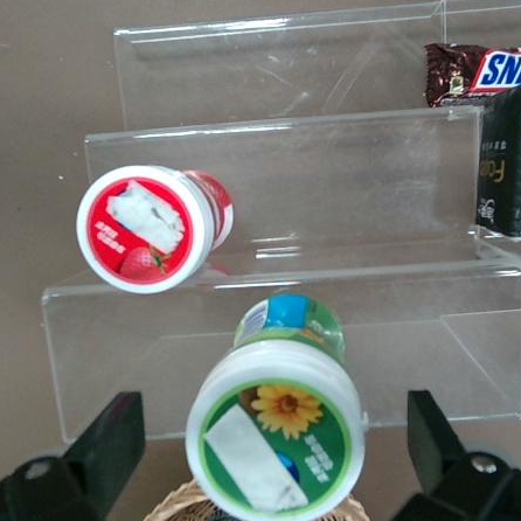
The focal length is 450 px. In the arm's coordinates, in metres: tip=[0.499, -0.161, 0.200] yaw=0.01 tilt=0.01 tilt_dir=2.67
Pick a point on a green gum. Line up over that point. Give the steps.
Green gum: pixel (277, 435)
Where the gripper would land: (277, 395)
Offset right in the image ≈ 0.002 m
Offset up in the image ≈ 0.000 m
Image right, in the arm's axes = (cos(yaw), sin(yaw)) = (cos(0.01), sin(0.01)) = (1.000, 0.010)
Image up, in the arm's axes = (-sin(yaw), cos(yaw)) = (-0.010, 1.000)
Move = offset right × image right + offset up × image up = 0.002 × (1.000, 0.010) + 0.000 × (-0.010, 1.000) = (0.002, 0.000) m
Goal = tip + move = (0.499, -0.161) + (0.002, 0.000) = (0.501, -0.161) m
Distance to move = √(0.002² + 0.000²) = 0.002 m
Lined up before moving (within 0.02 m)? 0.002 < 0.02, so yes
